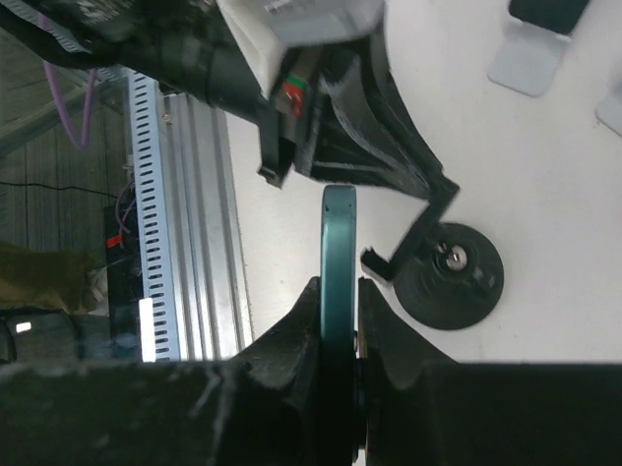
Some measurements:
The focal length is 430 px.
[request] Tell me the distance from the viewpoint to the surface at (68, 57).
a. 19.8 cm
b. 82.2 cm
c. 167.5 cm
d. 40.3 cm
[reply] a
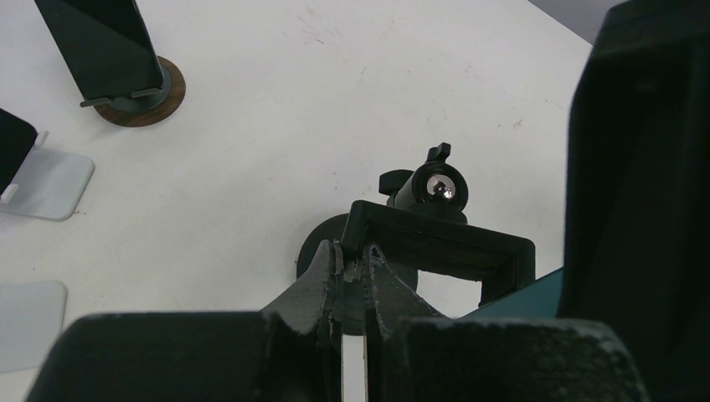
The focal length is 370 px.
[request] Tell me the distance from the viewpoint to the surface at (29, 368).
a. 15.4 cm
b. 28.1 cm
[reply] b
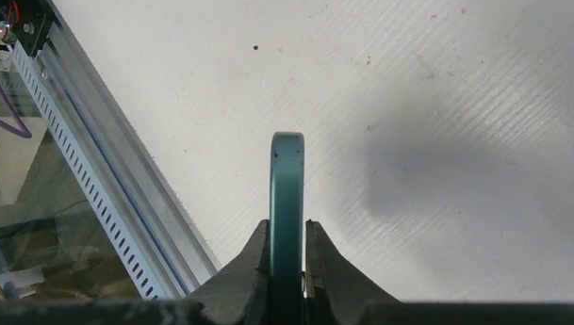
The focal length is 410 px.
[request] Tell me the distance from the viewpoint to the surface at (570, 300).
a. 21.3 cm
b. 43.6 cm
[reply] a
